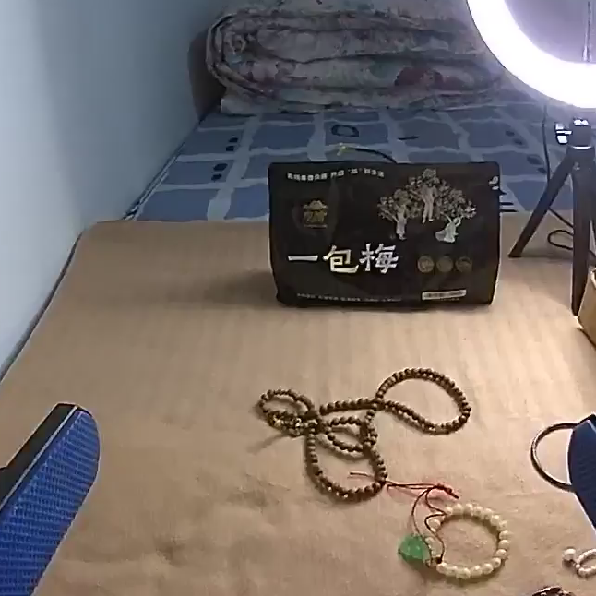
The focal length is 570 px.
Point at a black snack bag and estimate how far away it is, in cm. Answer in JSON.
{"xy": [389, 233], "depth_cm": 58.2}
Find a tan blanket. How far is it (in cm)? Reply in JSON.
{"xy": [210, 591], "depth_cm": 31.8}
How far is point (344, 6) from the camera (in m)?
1.19
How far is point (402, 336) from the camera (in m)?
0.56
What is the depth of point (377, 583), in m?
0.32
